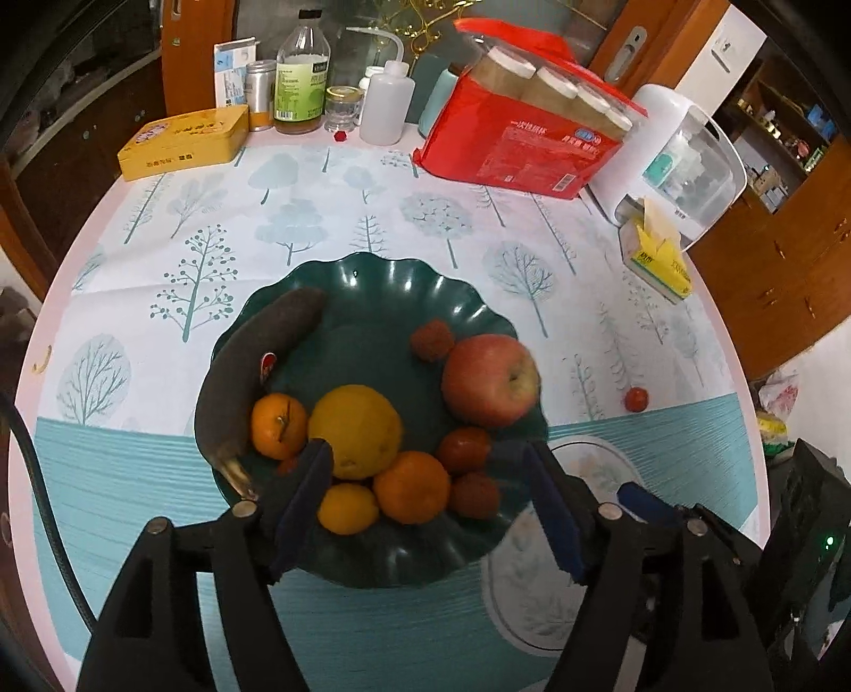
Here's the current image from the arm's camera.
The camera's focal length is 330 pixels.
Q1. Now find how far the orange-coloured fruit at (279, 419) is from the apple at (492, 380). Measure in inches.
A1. approx. 5.0 inches

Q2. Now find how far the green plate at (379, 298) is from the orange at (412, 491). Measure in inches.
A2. approx. 6.0 inches

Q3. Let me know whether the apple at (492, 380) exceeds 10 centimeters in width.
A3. no

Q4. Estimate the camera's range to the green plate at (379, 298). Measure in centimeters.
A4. approx. 25.9 centimeters

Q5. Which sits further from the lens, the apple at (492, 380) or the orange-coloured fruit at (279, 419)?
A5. the apple

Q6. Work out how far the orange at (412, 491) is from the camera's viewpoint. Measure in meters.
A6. approx. 0.174 meters

